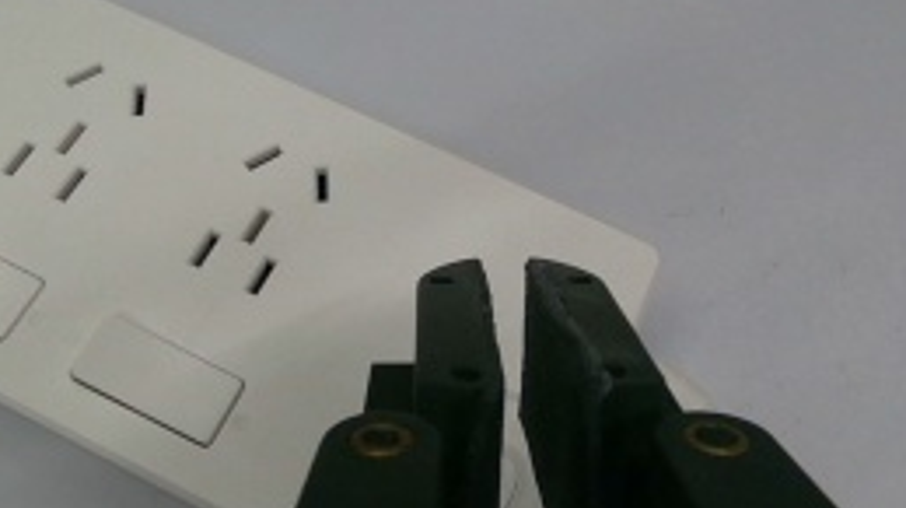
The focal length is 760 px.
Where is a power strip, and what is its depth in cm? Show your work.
Location: (138, 236)
Edges: (46, 426), (216, 53)
Apparent span = √((216 - 46)² + (426 - 53)²) = 410 px
Real span ≈ 8.6 cm
Distance from the camera = focal length × real span / apparent span = 760 × 8.6 / 410 = 15.9 cm
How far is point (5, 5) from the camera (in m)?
0.167
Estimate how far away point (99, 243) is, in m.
0.149
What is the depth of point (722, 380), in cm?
17.4
